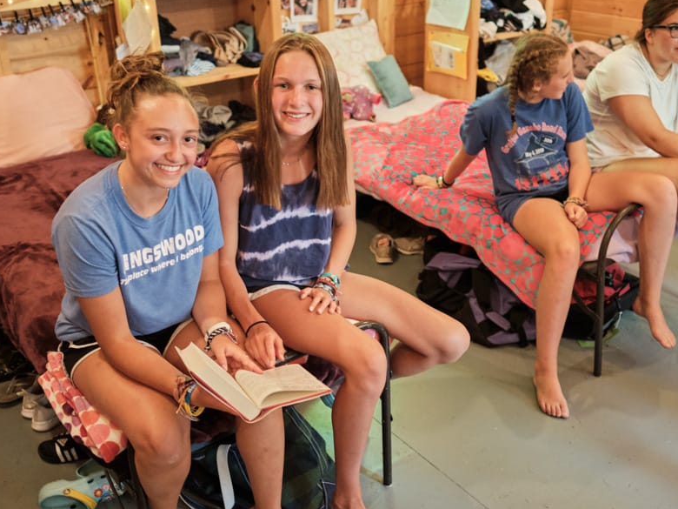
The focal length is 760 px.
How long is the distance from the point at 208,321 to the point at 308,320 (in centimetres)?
24

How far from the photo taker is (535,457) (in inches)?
85.9

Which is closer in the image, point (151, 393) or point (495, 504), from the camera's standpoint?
point (151, 393)

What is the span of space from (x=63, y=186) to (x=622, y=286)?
6.92 ft

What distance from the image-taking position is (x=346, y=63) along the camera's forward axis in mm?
4054

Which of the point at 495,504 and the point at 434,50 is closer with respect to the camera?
the point at 495,504

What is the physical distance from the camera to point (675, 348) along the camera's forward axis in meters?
2.67

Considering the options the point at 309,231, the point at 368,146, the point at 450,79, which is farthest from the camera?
the point at 450,79

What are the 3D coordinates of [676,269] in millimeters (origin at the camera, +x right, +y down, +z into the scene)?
(1418, 62, 3200)

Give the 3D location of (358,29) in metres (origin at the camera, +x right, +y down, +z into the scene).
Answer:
(0.11, -1.22, 4.11)

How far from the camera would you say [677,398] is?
241 centimetres

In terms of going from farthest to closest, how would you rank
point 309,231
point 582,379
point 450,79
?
point 450,79 → point 582,379 → point 309,231

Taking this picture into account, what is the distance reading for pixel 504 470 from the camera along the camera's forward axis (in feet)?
7.01

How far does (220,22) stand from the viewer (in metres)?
3.74

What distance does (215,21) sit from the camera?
12.2 feet

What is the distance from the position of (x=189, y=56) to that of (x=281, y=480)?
220 centimetres

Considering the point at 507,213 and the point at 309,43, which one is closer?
the point at 309,43

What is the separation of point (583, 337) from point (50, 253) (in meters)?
1.84

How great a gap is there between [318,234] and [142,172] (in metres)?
0.53

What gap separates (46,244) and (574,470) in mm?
1781

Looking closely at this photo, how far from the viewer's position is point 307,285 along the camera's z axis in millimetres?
2021

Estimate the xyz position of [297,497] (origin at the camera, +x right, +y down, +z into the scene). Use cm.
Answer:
(-10, 61, 192)

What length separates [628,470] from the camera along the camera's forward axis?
2123 mm
